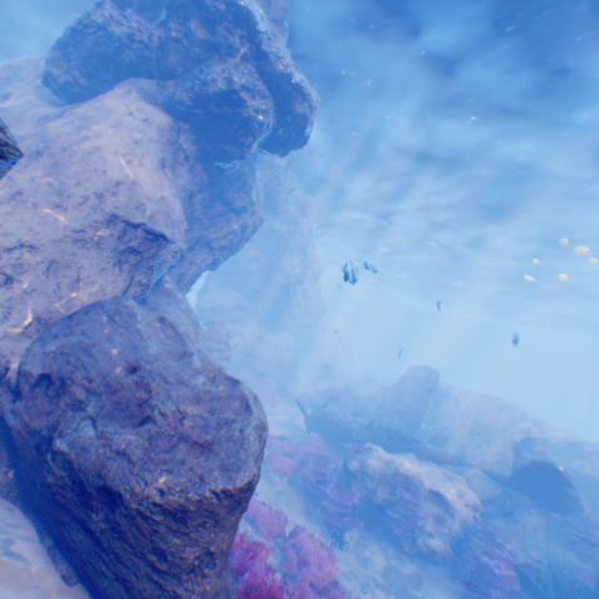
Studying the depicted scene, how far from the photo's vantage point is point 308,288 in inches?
1114

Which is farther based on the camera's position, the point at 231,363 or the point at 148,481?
the point at 231,363

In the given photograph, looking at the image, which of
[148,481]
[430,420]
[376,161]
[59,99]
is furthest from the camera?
[430,420]

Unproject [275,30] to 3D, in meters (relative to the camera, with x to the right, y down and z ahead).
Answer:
(-0.66, -7.53, 10.52)

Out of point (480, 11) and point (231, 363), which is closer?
point (480, 11)

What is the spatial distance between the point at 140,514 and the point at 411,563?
9838mm

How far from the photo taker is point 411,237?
29.3m

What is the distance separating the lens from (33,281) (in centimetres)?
668

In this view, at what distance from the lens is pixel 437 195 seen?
2084 cm

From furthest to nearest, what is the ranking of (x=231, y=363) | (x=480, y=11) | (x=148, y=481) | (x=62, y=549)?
1. (x=231, y=363)
2. (x=480, y=11)
3. (x=62, y=549)
4. (x=148, y=481)

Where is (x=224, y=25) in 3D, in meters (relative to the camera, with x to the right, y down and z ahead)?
(-1.78, -6.50, 8.93)

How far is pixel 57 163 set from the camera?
7.69m

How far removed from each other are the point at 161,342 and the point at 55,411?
1.63m

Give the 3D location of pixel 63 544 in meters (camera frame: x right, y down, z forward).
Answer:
(-2.86, 2.94, 5.33)

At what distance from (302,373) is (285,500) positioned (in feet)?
74.4

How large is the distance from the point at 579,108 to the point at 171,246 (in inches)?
510

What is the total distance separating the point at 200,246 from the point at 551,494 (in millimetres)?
13211

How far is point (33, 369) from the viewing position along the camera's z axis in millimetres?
5816

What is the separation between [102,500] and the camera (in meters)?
4.85

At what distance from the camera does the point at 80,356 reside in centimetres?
600

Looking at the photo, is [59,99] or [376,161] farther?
[376,161]

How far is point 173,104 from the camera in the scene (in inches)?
382

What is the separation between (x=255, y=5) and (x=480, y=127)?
30.7 feet
